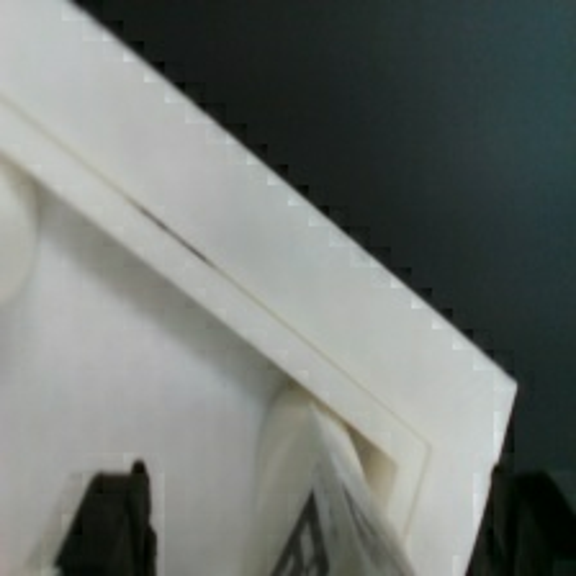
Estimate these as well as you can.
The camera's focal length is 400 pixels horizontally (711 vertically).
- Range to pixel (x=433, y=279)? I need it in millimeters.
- 145 millimeters
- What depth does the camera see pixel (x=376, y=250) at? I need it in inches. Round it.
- 6 inches
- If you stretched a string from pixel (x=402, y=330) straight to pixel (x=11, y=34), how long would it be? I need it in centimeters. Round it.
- 11 centimeters
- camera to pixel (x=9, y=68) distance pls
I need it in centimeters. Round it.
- 10 centimeters
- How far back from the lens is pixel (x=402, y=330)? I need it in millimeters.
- 116 millimeters
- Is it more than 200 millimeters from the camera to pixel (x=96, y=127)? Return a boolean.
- False
